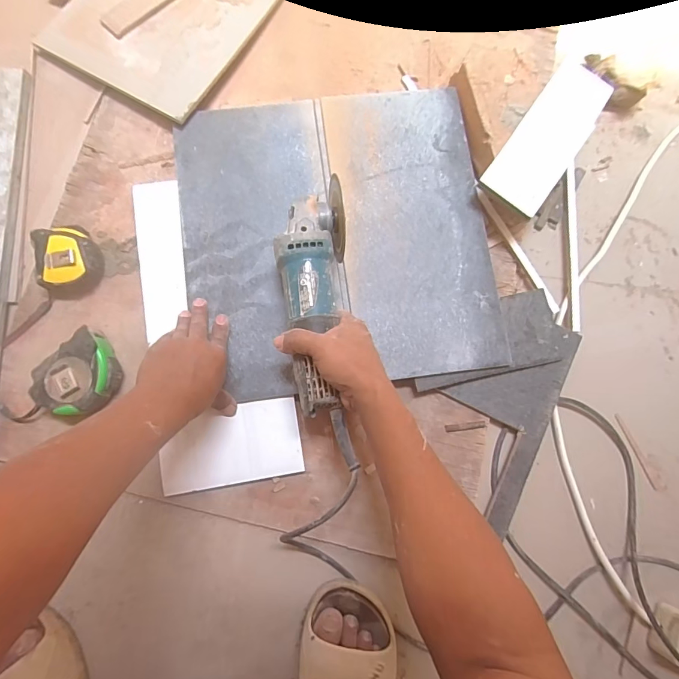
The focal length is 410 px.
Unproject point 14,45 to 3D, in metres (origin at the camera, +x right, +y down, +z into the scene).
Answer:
(-0.443, -0.400, 0.557)

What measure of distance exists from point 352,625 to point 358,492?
14.1 cm

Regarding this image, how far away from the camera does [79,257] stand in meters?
0.49

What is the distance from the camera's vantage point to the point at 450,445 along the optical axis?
1.723 feet

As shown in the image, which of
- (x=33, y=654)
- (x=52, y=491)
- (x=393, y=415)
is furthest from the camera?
(x=33, y=654)

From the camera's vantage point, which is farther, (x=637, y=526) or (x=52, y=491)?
(x=637, y=526)

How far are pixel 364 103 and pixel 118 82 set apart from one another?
334 mm

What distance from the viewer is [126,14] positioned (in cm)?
56.2

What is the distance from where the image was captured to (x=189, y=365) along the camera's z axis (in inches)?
15.80

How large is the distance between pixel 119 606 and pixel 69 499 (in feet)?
1.10

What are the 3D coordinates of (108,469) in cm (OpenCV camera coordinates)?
(-15.2, 8.6, 27.0)

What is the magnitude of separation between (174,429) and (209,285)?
218mm

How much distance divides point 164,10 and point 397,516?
0.71 m

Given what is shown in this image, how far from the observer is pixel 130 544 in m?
0.49

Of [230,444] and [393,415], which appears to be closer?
[393,415]

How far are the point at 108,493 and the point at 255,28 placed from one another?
617 millimetres

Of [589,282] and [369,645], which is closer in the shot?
[369,645]

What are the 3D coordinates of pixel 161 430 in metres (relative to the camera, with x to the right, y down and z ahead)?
(-0.146, 0.075, 0.335)

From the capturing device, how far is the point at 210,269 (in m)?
0.52

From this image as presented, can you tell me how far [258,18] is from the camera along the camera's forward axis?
57.6 centimetres

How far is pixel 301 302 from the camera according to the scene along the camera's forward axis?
43.7 centimetres

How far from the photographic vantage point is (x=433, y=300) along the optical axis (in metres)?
0.52

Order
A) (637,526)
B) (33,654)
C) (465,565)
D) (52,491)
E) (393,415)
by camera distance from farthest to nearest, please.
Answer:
1. (637,526)
2. (33,654)
3. (393,415)
4. (465,565)
5. (52,491)
